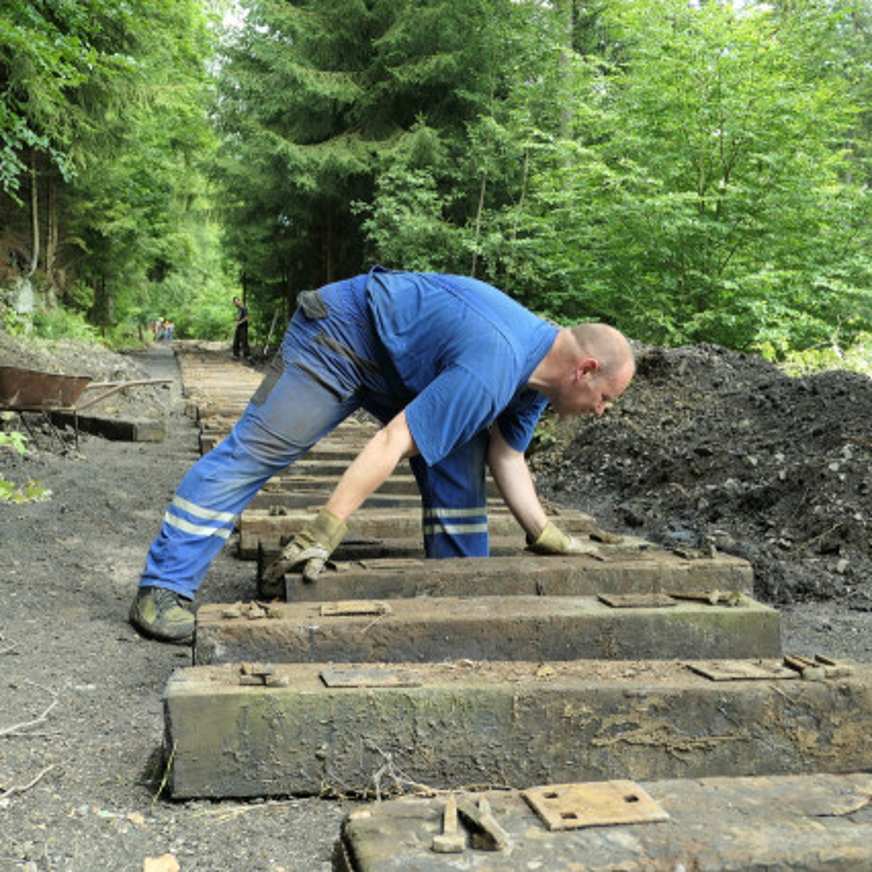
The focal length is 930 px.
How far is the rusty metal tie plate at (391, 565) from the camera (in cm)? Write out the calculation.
Opposite edges: (358, 563), (425, 563)
Actual size ≈ 24.3 cm
Size in pixels = 425 - 358 = 67 px
Depth = focal length * actual size / size in pixels = 930 * 24.3 / 67 = 337.3 cm
